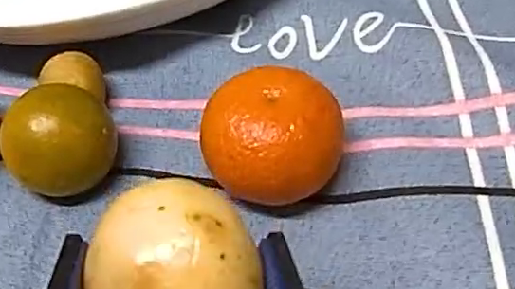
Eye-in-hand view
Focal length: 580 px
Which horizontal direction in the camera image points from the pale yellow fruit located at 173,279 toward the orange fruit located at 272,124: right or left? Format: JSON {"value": "right"}
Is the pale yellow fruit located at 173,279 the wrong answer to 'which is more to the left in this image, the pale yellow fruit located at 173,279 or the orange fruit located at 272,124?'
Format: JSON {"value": "no"}
